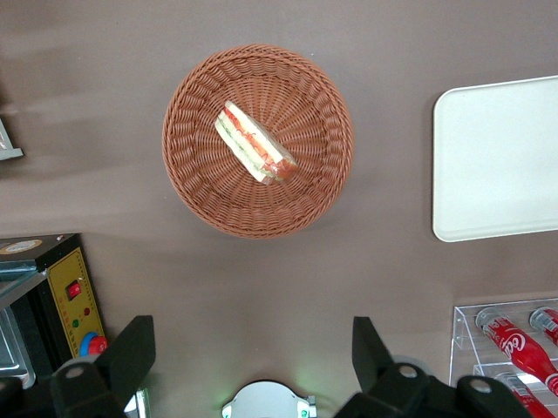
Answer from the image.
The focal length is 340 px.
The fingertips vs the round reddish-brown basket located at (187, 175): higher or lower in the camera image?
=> lower
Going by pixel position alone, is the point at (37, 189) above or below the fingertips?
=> above
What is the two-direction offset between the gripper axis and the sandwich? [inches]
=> 1 inch left / 4 inches up
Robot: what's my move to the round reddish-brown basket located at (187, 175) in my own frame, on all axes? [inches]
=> 5 inches left / 2 inches up / 16 inches forward
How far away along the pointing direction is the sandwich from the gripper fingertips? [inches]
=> 13 inches
